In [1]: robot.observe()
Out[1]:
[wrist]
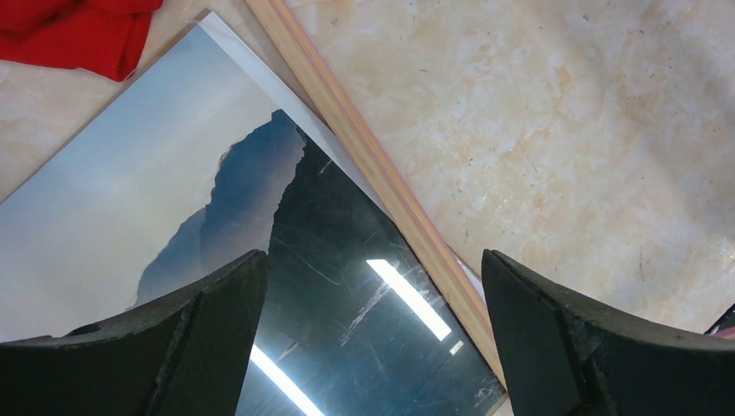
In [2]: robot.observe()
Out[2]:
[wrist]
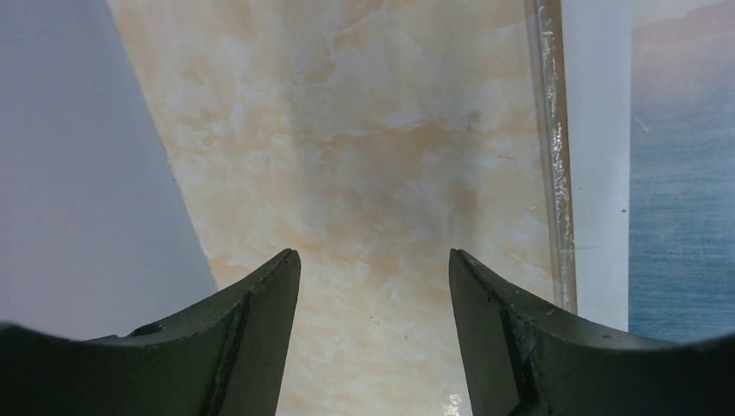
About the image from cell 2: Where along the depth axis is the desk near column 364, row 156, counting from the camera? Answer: 15.4 cm
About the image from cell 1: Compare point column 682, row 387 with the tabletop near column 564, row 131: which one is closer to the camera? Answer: point column 682, row 387
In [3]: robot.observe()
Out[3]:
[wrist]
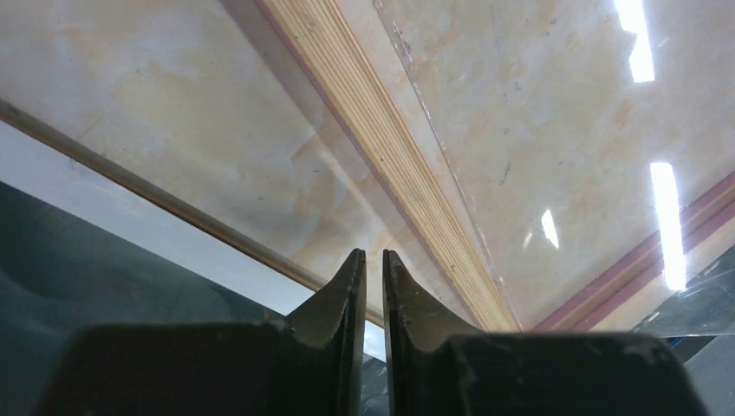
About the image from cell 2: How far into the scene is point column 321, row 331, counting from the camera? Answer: 21.0 cm
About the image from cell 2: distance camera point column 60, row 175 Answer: 19.9 cm
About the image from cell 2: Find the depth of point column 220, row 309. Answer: 8.5 cm
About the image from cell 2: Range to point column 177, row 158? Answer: 19.5 cm
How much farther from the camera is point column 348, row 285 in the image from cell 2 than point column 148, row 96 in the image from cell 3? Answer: 7.5 cm
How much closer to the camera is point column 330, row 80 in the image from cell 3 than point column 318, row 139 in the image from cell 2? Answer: 2.9 cm
